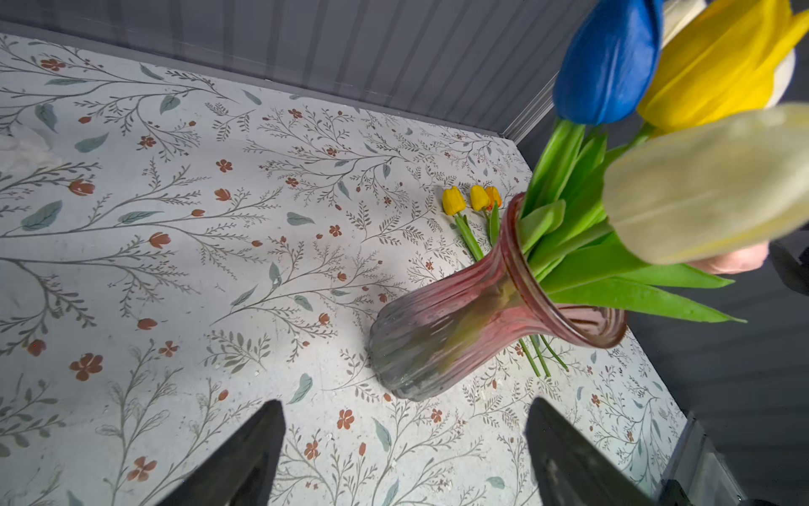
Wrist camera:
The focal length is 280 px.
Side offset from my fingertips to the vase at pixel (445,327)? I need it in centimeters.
right: 3.3 centimeters

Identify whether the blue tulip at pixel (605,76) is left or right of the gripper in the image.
right

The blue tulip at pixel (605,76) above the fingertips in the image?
yes

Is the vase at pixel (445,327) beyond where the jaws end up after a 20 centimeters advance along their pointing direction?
no

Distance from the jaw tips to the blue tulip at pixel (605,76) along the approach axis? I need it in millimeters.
54 millimeters

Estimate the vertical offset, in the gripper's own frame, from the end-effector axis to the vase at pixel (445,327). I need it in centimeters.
down: 6.4 centimeters

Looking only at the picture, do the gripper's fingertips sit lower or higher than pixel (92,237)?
lower

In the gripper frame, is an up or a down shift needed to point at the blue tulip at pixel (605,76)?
up

